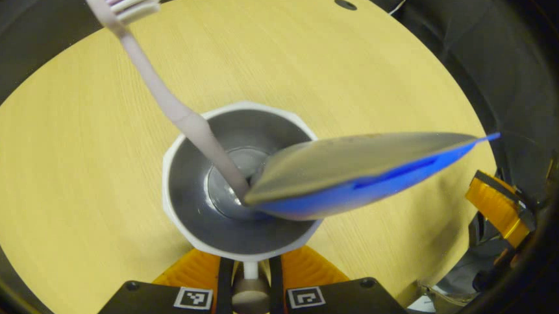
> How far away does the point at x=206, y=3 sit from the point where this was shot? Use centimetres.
Its depth is about 25.5 centimetres.
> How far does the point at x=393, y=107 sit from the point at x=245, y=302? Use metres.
About 0.306 metres, straight-line.
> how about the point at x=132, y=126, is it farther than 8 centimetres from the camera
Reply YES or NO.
YES
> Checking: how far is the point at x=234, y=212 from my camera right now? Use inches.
That's 5.5 inches.
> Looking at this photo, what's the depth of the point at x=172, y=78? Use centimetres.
Roughly 21.3 centimetres.
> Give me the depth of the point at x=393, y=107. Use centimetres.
Around 26.5 centimetres.
